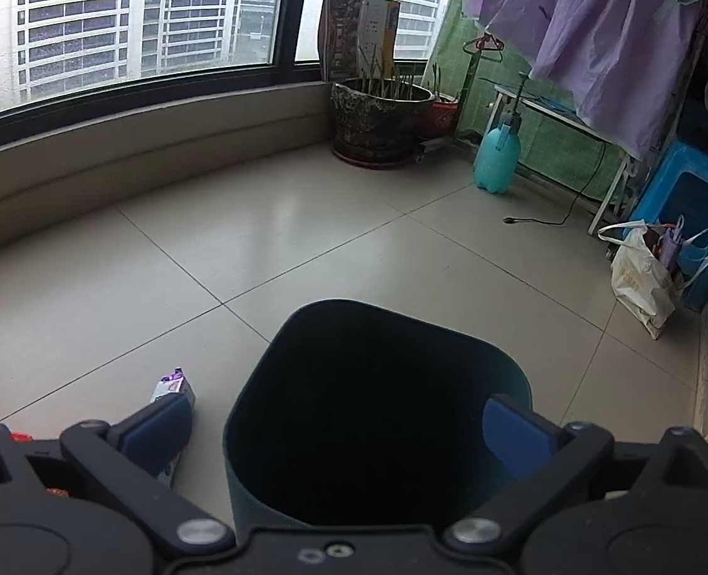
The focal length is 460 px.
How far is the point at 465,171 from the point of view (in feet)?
4.963

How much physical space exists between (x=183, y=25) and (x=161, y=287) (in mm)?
688

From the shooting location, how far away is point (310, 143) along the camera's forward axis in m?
1.425

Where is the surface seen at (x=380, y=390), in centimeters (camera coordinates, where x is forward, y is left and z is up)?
(42.0, -2.4, -9.5)

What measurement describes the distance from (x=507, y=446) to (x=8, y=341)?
764 millimetres

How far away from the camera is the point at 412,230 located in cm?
112.1

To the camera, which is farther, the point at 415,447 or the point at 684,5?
the point at 684,5

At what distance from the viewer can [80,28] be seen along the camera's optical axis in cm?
75.9

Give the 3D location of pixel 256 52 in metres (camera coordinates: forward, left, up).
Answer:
(1.190, 0.278, 0.678)

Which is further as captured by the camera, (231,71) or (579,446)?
(231,71)

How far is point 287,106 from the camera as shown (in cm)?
126.1

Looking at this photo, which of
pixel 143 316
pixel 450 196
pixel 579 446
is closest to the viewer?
pixel 579 446

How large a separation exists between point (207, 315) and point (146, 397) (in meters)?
0.196

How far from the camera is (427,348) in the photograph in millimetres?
393

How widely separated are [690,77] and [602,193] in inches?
19.73

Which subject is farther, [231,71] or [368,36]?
[368,36]

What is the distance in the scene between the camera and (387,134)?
1.322 m

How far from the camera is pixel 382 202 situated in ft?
3.953

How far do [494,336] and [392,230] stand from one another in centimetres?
38.3

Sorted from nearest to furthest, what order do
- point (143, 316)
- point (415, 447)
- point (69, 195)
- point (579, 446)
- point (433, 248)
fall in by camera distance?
1. point (579, 446)
2. point (415, 447)
3. point (143, 316)
4. point (69, 195)
5. point (433, 248)

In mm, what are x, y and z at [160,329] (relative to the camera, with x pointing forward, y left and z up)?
(696, 312, -67)

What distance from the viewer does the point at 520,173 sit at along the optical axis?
152.3 centimetres

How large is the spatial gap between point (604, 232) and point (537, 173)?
0.337 metres
